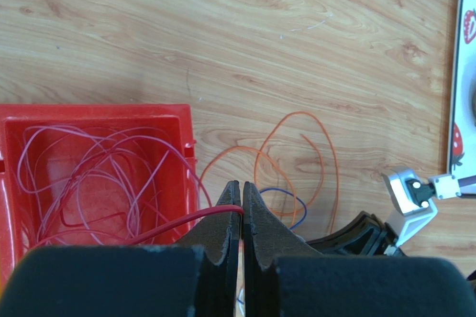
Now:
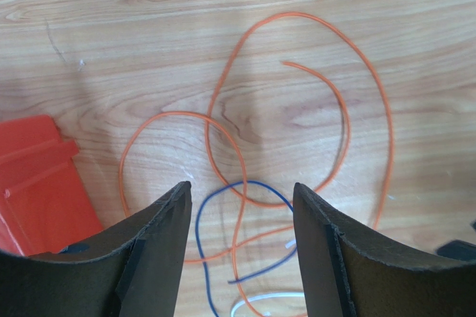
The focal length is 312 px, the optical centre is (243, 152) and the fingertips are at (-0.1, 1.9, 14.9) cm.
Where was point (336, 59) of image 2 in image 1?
[321, 140]
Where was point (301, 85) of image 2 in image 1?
[305, 149]
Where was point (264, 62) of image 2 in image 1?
[292, 132]
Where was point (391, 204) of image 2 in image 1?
[336, 224]
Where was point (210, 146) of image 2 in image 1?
[256, 170]
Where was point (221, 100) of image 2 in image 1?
[268, 145]
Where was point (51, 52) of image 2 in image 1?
[184, 86]
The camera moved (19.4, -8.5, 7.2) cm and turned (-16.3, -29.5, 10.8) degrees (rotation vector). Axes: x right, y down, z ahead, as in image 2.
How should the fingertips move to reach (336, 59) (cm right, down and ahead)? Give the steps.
In image 1: (321, 140)
Lens distortion: small
With the camera's turn undone = (321, 140) rotated by (16.3, 29.5, -10.8) degrees = (539, -17)
Disparity in x = 539 - 336 = 203 px
Pixels from centre = 539 - 243 = 296 px
Depth = (focal length × move right - pixels from centre × move ahead) / disparity = (312 × 19.4 - 296 × 7.2) / 203 = (6052.8 - 2131.2) / 203 = 3921.6 / 203 = 19.3 cm
Right of the camera = (x - centre x) × depth / focal length = (336 - 243) × 19.3 / 312 = 5.8 cm
Down from the camera = (y - centre y) × depth / focal length = (59 - 152) × 19.3 / 312 = -5.8 cm
Offset = (right, down, depth) - fingertips = (5.8, -5.8, 19.3) - (-0.1, 1.9, 14.9) = (5.9, -7.7, 4.4) cm
Is that point where the fingertips would close? no
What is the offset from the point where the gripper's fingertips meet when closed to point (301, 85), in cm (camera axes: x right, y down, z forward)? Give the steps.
In image 1: (305, 149)
Lens distortion: small
With the camera's turn undone = (305, 149) rotated by (16.3, 29.5, -10.8) degrees = (510, 5)
Disparity in x = 510 - 301 = 209 px
Pixels from centre = 510 - 243 = 267 px
Depth = (focal length × move right - pixels from centre × move ahead) / disparity = (312 × 19.4 - 267 × 7.2) / 209 = (6052.8 - 1922.4) / 209 = 4130.4 / 209 = 19.8 cm
Right of the camera = (x - centre x) × depth / focal length = (301 - 243) × 19.8 / 312 = 3.7 cm
Down from the camera = (y - centre y) × depth / focal length = (85 - 152) × 19.8 / 312 = -4.3 cm
Offset = (right, down, depth) - fingertips = (3.7, -4.3, 19.8) - (-0.1, 1.9, 14.9) = (3.8, -6.2, 4.9) cm
Is that point where the fingertips would close? no
